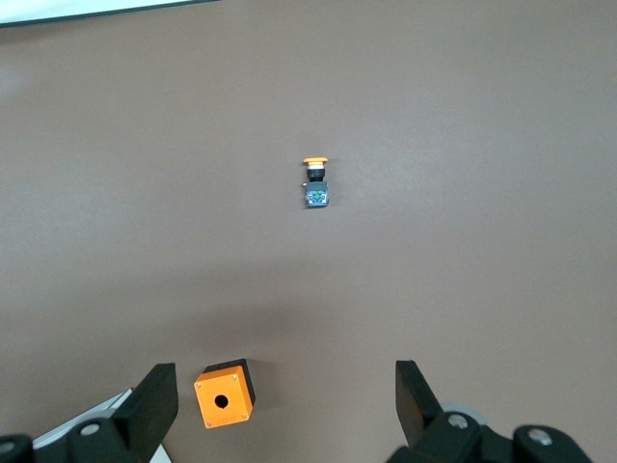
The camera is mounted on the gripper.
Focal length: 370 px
<question>Say the depth of the spot at pixel (280, 103). Measure in mm. Leave out the unit.</question>
<answer>615</answer>
<question>Using depth, how far is the spot at pixel (43, 135) from the cabinet seen at (223, 392) (mm)? Leave out the unit.</question>
<answer>527</answer>
<question>Is the table seen at (285, 377) at less than 500 mm from the camera? Write 1 for yes and 0 for no.</question>
<answer>0</answer>
<question>Distance from the table seen at (285, 377) to the spot at pixel (48, 341) (mm)? Leave out the unit.</question>
<answer>423</answer>
<question>Judging from the image, how far is the spot at pixel (280, 103) from the spot at pixel (380, 243) (mm)? Leave out the unit.</question>
<answer>284</answer>
